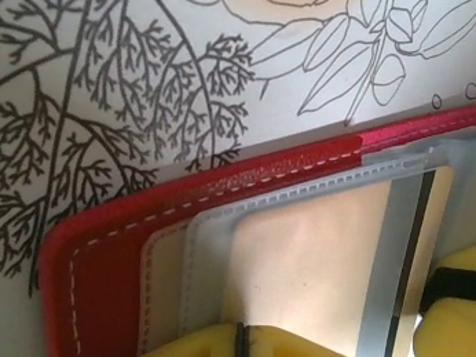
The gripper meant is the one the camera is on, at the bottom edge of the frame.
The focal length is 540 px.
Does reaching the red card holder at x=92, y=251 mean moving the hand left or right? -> left
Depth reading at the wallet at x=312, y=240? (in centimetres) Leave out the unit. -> 9.6
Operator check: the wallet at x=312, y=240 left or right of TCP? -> right
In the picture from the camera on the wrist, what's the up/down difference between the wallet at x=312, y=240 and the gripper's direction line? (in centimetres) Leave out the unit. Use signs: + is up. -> 1.6
